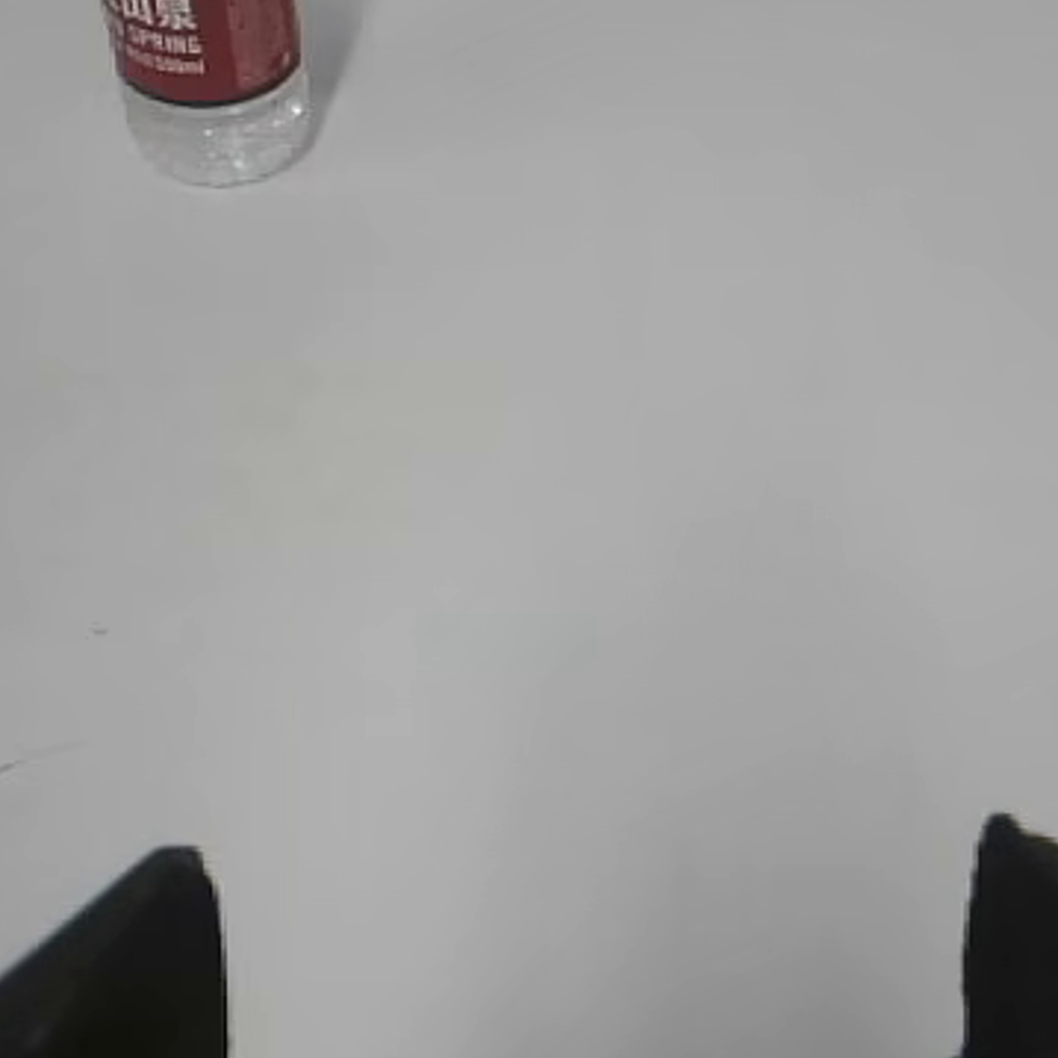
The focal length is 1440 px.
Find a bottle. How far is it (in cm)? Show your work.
Position in the image: (213, 78)
Opposite edges: (125, 83), (307, 83)
Size in pixels = 307 − 125 = 182 px
Real size ≈ 5.9 cm
Depth = focal length × real size / size in pixels = 1440 × 5.9 / 182 = 46.7 cm
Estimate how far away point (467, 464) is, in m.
0.43
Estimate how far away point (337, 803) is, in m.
0.36
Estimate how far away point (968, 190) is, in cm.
52.9
